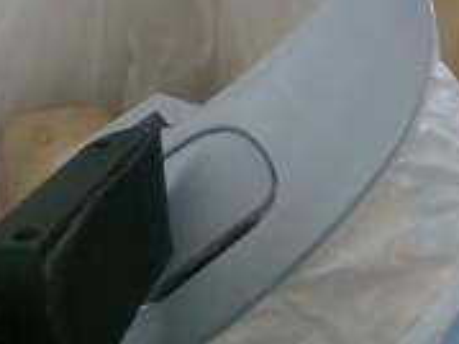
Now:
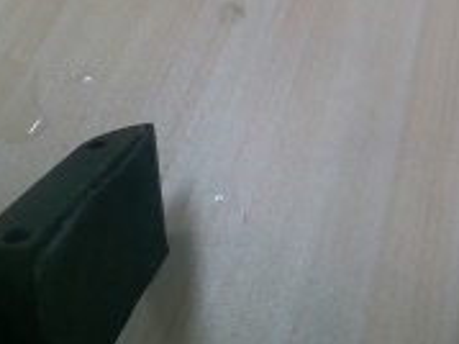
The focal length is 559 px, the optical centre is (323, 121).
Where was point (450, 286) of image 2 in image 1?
out of view
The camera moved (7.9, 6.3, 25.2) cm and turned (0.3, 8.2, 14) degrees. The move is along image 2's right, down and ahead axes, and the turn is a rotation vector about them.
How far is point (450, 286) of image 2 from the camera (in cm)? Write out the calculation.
Match in image 1: out of view, so can't triangulate
Estimated depth ≈ 9.8 cm
